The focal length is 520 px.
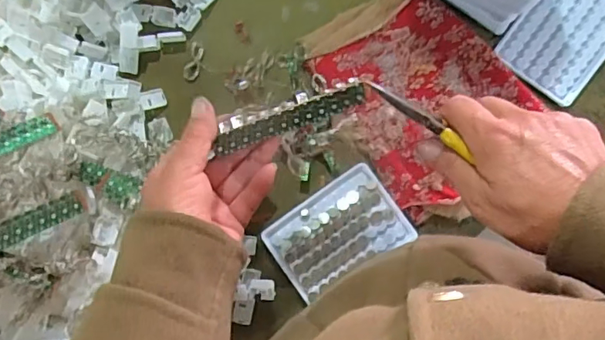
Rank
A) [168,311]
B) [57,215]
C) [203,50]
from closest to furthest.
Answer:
[168,311]
[57,215]
[203,50]

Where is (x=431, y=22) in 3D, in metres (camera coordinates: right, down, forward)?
(0.133, -0.151, 0.533)

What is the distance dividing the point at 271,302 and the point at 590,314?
1.238ft

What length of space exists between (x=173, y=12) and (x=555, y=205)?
43.5 centimetres

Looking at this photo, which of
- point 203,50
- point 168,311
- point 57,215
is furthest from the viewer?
point 203,50

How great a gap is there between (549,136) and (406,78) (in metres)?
0.247

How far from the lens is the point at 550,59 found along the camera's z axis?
53.8cm

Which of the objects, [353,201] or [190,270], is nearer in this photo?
[190,270]

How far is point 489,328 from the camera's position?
0.643ft

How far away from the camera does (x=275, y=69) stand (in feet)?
1.809

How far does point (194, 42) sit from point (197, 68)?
0.029m

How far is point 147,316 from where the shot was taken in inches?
11.20

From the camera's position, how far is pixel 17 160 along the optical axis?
480mm

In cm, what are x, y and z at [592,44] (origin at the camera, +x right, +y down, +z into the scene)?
(30.0, -13.0, 53.8)

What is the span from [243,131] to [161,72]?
0.771 ft

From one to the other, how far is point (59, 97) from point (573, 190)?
438mm

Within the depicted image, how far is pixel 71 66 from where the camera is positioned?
0.535 meters

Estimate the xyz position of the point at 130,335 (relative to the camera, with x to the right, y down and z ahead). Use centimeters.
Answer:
(-9.3, 8.9, 28.1)

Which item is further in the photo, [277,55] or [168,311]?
[277,55]

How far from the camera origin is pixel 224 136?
37.7cm

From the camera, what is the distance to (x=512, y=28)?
0.543 meters

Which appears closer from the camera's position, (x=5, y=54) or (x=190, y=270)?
(x=190, y=270)

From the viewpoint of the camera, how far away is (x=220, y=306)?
1.030ft
